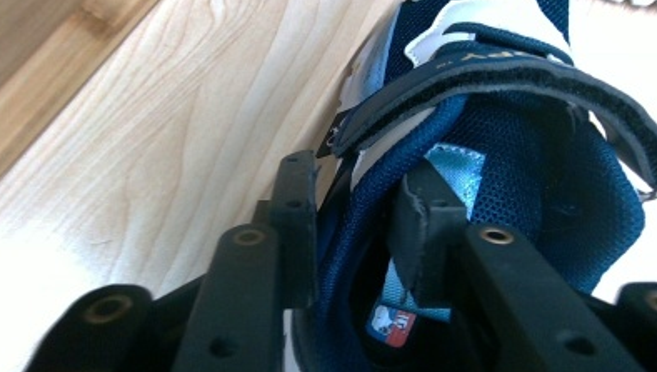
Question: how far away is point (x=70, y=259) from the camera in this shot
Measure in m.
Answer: Point (x=70, y=259) appears at a camera distance of 0.16m.

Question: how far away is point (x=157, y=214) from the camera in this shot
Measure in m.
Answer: Point (x=157, y=214) appears at a camera distance of 0.17m.

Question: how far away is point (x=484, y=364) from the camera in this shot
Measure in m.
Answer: Point (x=484, y=364) appears at a camera distance of 0.06m.

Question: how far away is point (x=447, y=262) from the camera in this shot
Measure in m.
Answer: Point (x=447, y=262) appears at a camera distance of 0.08m.

